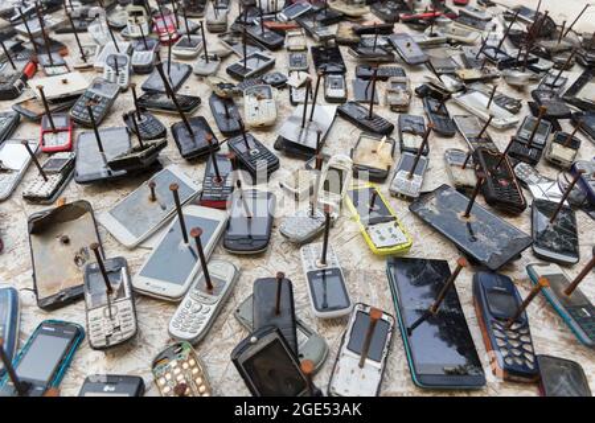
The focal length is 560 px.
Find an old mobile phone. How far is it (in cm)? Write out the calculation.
Location: (433, 328)
Opposite edges: (405, 258), (458, 387)
Apparent size = √((458 − 405)² + (387 − 258)²) = 139 px
True size ≈ 13.2 cm
Distance from the camera = focal length × true size / apparent size = 560 × 13.2 / 139 = 53.2 cm
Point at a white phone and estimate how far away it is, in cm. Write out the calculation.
Location: (147, 208)
Opposite edges: (110, 233), (188, 177)
Apparent size = √((188 − 110)² + (233 − 177)²) = 96 px
True size ≈ 10.6 cm
Distance from the camera = focal length × true size / apparent size = 560 × 10.6 / 96 = 61.8 cm
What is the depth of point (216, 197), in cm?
64.1
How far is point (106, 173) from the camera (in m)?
0.662
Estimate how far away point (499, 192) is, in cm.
65.6
